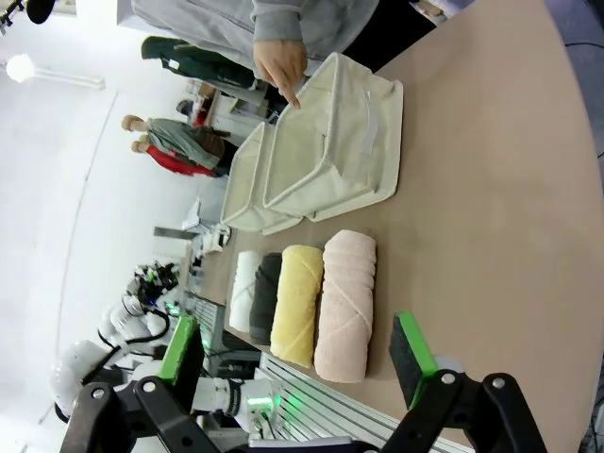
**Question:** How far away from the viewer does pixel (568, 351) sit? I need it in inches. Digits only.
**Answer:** 8.8

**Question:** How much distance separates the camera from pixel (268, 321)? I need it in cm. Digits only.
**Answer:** 72.4

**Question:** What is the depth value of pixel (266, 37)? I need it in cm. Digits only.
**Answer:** 51.0

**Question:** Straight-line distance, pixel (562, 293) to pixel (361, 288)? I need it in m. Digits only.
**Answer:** 0.276

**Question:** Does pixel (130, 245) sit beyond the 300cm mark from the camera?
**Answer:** yes

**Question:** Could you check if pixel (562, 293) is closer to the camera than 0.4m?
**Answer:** yes

